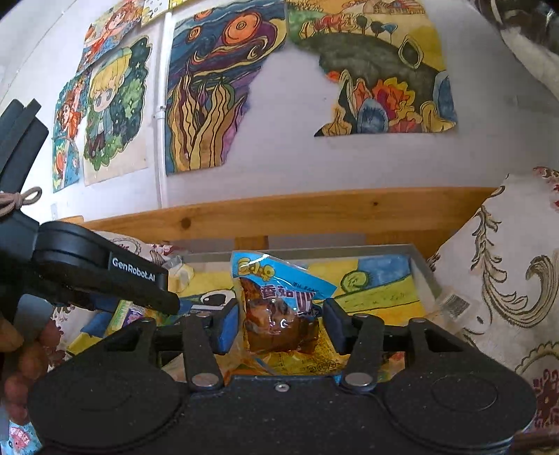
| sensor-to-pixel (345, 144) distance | 380 millimetres |
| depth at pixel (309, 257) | 356 millimetres |
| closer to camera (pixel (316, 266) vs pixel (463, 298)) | pixel (463, 298) |
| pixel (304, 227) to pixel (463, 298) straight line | 224 millimetres |
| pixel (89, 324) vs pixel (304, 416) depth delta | 181 millimetres |
